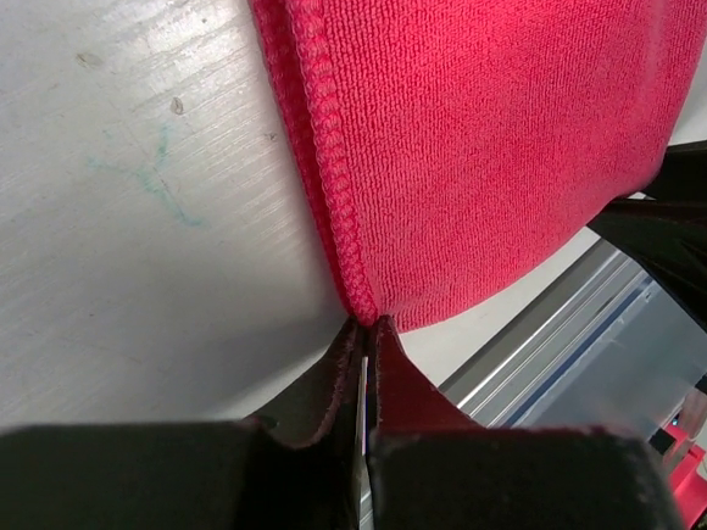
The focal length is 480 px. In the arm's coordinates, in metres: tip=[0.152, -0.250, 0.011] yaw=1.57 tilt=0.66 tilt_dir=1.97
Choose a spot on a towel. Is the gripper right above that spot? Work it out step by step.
Towel: at (488, 105)
Spot straight below the gripper: (364, 312)
Offset right in the image ~ 0.036 m
Offset up in the image ~ 0.063 m
Image right, in the arm's axes = (cos(yaw), sin(yaw)) = (cos(1.57), sin(1.57)) = (0.001, 1.000)
Image up, in the arm's axes = (-sin(yaw), cos(yaw)) = (-1.000, 0.001)
Move = offset right * image right + offset up * image up = 0.036 * (0.001, 1.000) + 0.063 * (-1.000, 0.001) = (-0.063, 0.036) m
Target = tip + move = (0.152, -0.250) + (-0.063, 0.036) = (0.089, -0.214) m
Length of the move = sqrt((-0.063)**2 + 0.036**2) = 0.073 m
Lined up (within 0.02 m)? 0.073 >= 0.02, so no
